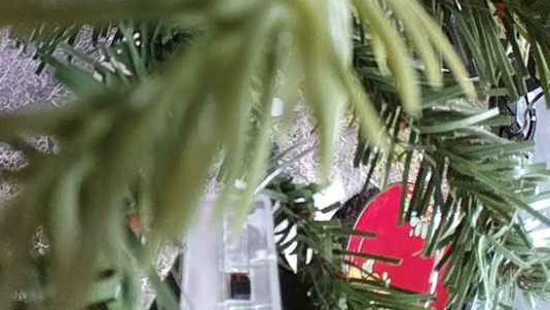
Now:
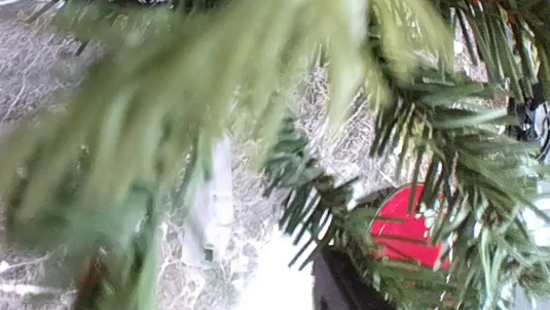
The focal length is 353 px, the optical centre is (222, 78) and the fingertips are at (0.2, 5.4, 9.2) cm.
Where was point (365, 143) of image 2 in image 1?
[346, 146]
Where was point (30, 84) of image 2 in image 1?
[0, 100]
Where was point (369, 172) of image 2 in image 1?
[351, 174]
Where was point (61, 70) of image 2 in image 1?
[32, 83]
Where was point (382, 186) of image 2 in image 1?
[365, 188]
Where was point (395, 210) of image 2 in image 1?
[378, 213]
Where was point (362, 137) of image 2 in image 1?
[342, 139]
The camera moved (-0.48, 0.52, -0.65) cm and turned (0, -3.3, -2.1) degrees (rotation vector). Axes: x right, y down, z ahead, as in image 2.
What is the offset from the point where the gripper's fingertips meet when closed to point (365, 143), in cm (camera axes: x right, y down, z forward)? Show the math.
In image 1: (346, 146)
Lens distortion: too large to triangulate
Depth by eye ≈ 30.5 cm
Right of the camera ≈ 13.2 cm
Down from the camera ≈ 6.0 cm
From the fingertips = (right, down, depth) - fingertips = (13.2, 6.0, 30.5) - (0.2, 5.4, 9.2) = (13.0, 0.6, 21.3) cm
Between the fingers? no
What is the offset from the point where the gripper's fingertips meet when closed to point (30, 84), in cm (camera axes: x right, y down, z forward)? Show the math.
In image 1: (0, 100)
Lens distortion: too large to triangulate
Depth by eye ≈ 23.3 cm
Right of the camera ≈ -14.1 cm
Down from the camera ≈ 0.5 cm
From the fingertips = (right, down, depth) - fingertips = (-14.1, 0.5, 23.3) - (0.2, 5.4, 9.2) = (-14.3, -4.9, 14.1) cm
Between the fingers? no
